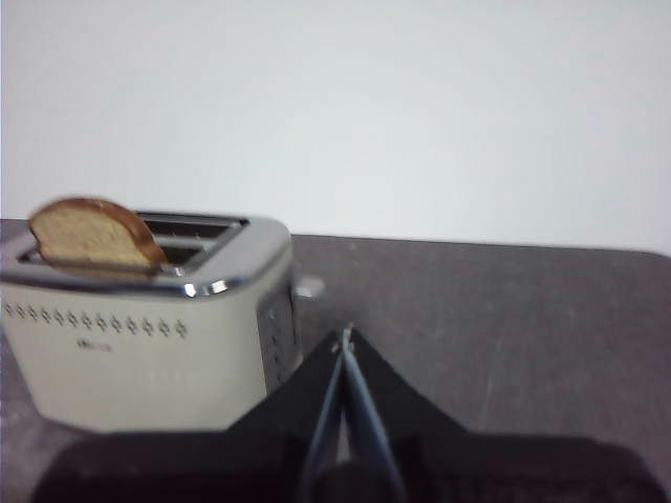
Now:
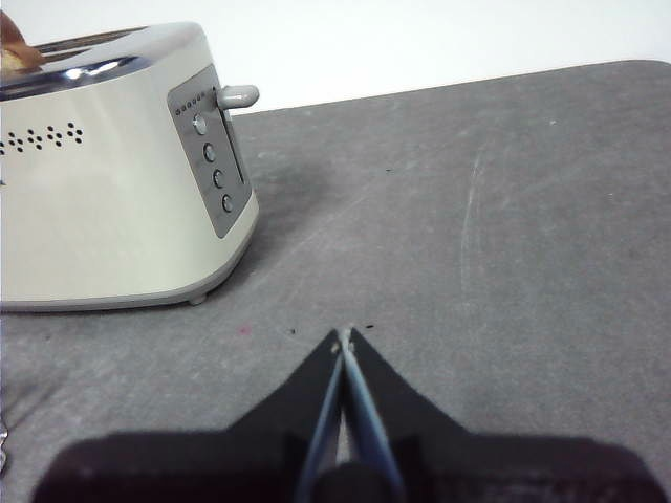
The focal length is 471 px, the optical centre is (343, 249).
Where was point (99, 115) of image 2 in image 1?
[204, 323]
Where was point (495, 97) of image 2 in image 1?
[522, 269]
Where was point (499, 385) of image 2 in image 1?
out of view
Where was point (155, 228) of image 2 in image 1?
[223, 403]
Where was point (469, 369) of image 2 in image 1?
out of view
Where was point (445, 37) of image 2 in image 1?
[483, 204]
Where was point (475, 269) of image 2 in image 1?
hidden
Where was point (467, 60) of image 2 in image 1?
[500, 225]
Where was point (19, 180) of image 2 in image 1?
[126, 352]
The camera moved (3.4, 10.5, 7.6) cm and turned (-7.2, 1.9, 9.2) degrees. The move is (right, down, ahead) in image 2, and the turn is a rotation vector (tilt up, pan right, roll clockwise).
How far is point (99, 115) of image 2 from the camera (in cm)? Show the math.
Match in image 1: (204, 323)
Lens distortion: small
Without the rotation = (204, 323) rotated by (7.2, -1.9, -9.2) degrees = (198, 286)
Parallax in y = 286 - 115 = 171 px
Pixels from centre = 286 - 249 = 37 px
Depth = (focal length · move down - pixels from centre · move ahead) / parallax = (471 · 10.5 - 37 · 7.6) / 171 = (4945.5 - 281.2) / 171 = 4664.3 / 171 = 27.3 cm
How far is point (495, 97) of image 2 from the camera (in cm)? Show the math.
Match in image 1: (522, 269)
Lens distortion: small
Without the rotation = (522, 269) rotated by (7.2, -1.9, -9.2) degrees = (502, 183)
Parallax in y = 183 - 97 = 86 px
Pixels from centre = 183 - 249 = -66 px
Depth = (focal length · move down - pixels from centre · move ahead) / parallax = (471 · 10.5 - (-66) · 7.6) / 86 = (4945.5 - (-501.6)) / 86 = 5447.1 / 86 = 63.3 cm
